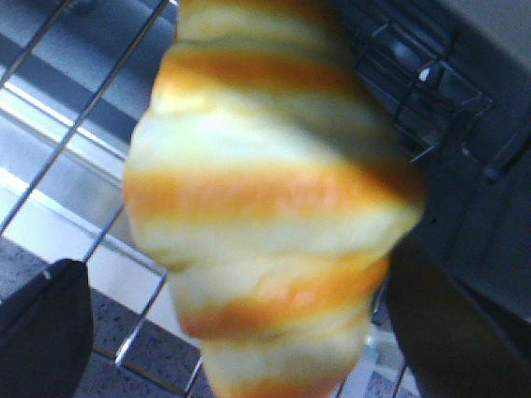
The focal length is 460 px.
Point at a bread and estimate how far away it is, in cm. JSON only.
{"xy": [273, 192], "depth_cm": 9.9}
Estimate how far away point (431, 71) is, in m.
0.237
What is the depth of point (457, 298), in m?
0.088
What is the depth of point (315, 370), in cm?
10.9
